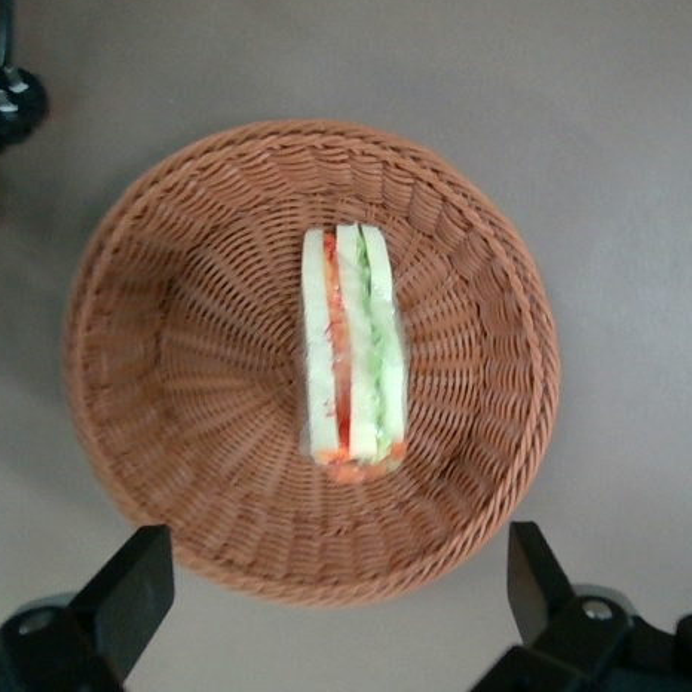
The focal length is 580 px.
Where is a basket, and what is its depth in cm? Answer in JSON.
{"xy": [159, 423], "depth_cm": 37.1}
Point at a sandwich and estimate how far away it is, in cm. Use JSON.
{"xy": [354, 348], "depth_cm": 30.3}
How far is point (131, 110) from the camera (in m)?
0.36
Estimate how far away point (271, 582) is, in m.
0.35
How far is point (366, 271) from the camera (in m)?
0.33
